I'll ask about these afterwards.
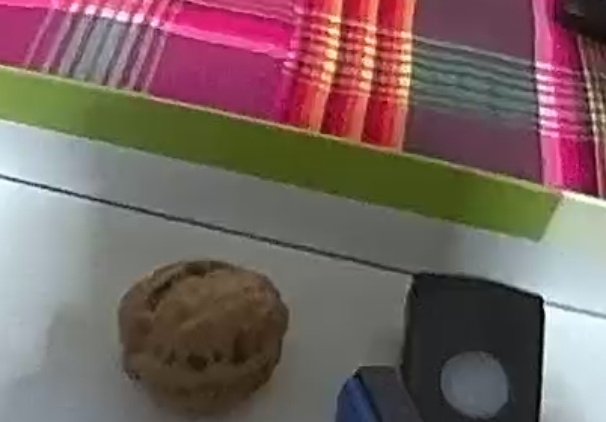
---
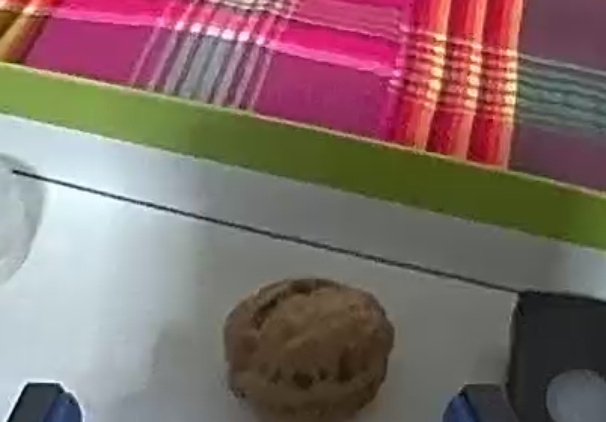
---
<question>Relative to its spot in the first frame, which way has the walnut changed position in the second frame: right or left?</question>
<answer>Right</answer>
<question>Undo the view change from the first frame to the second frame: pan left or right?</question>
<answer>Right</answer>
